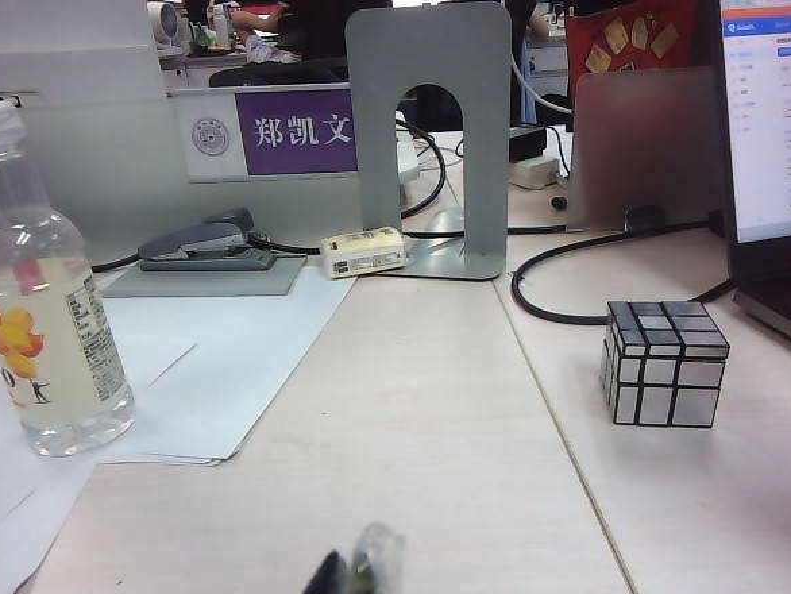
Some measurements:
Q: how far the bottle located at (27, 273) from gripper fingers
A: Measured at the fingertips, my distance to the bottle located at (27, 273) is 31 cm.
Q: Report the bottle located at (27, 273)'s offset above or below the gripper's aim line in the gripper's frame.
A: The TCP, moving up or down in the end effector's frame to center on the bottle located at (27, 273), needs to go 7 cm down.
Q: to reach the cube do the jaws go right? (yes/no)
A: Yes.
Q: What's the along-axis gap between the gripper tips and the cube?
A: Ignoring sideways offset, the cube is ahead of the fingertips along the gripper's pointing direction by 23 cm.
